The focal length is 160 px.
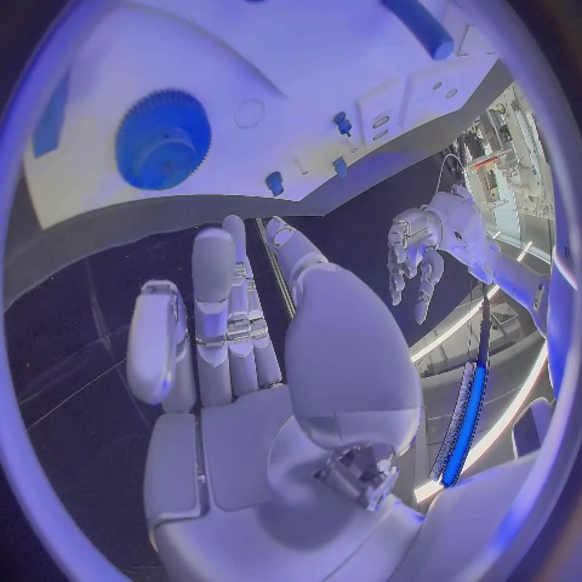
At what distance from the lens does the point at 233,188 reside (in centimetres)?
18.7

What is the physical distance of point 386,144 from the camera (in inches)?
9.32

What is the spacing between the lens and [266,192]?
9.64 inches

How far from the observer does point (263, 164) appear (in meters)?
0.173

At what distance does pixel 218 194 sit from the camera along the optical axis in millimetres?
183

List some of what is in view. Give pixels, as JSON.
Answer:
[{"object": "round blue gear", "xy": [164, 138]}]

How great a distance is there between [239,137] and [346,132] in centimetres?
12.1

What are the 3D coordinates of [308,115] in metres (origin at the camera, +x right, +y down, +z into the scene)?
(0.023, -0.135, 0.123)

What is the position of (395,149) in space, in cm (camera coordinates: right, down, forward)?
(26.0, -26.5, 27.8)

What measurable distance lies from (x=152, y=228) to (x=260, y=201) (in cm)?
17.9

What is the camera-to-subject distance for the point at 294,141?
0.155 metres

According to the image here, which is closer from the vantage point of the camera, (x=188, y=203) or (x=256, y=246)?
(x=188, y=203)

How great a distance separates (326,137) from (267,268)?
0.769 metres

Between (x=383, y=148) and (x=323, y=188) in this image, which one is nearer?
(x=383, y=148)

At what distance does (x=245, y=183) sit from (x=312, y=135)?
9.6 centimetres

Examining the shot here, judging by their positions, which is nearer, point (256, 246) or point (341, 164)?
point (341, 164)

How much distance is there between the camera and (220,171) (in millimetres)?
144

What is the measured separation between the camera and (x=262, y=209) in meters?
0.312
